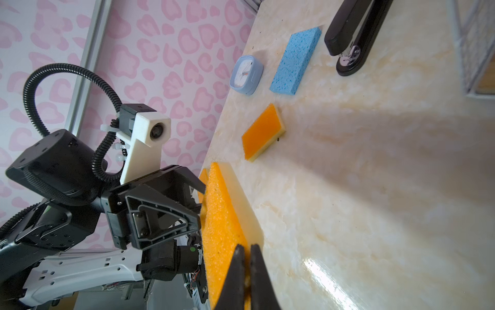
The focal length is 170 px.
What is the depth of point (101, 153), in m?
0.190
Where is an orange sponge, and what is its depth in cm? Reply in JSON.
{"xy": [267, 128], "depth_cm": 36.7}
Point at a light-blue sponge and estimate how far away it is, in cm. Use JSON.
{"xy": [301, 44], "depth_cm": 34.6}
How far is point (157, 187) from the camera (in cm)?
21.2
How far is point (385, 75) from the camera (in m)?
0.222
